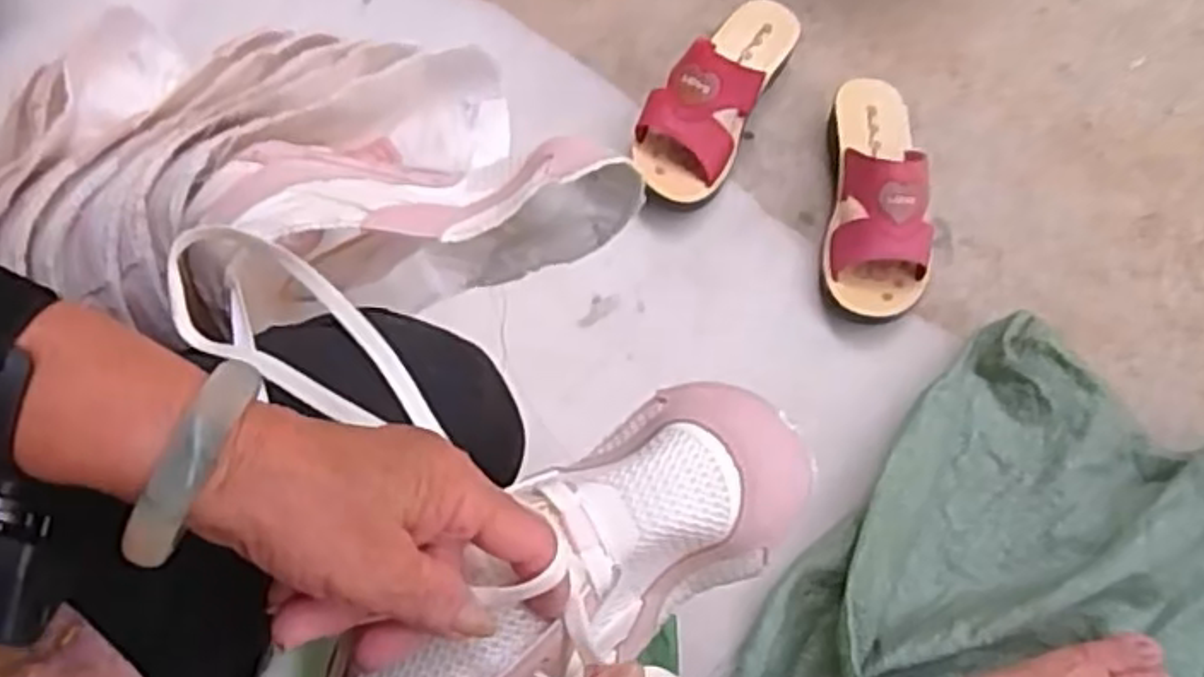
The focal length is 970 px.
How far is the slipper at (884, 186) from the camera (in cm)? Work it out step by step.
Edge pixels: (888, 83), (871, 323)
Actual size parallel to the image plane: about 19.8 cm
Size in the image = sqrt((888 - 871)^2 + (323 - 83)^2) = 241 px
Distance = focal length * actual size / size in the image = 970 * 19.8 / 241 = 79.7 cm
